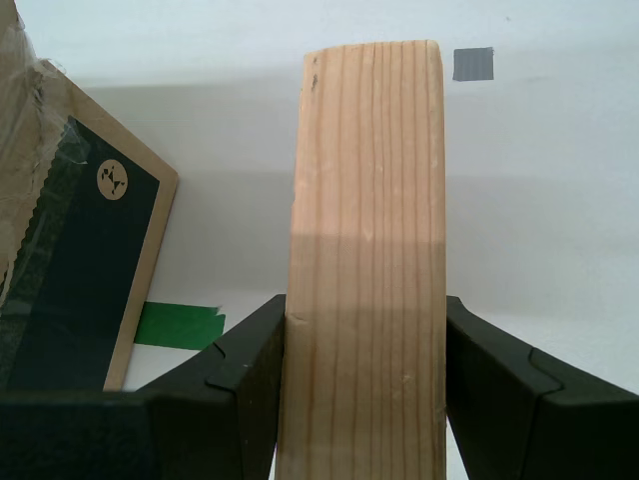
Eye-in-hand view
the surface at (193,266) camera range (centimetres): 24
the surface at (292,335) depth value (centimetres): 8
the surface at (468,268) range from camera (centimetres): 21
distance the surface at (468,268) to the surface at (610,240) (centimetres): 7
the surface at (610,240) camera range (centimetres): 20
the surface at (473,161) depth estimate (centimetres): 23
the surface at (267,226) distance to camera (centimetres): 24
